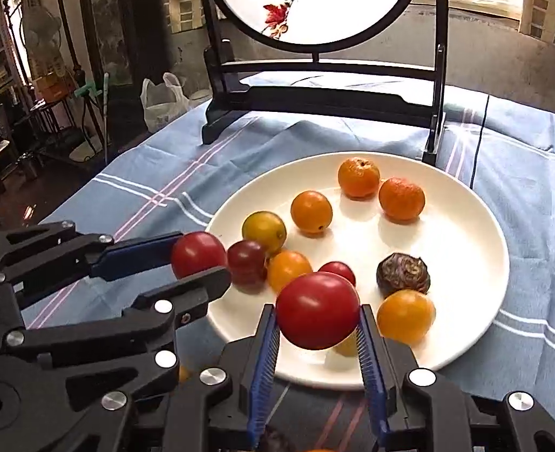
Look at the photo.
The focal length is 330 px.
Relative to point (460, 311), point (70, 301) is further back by 3.8 in.
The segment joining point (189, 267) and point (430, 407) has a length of 5.0 in.
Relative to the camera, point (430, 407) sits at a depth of 2.5 in.
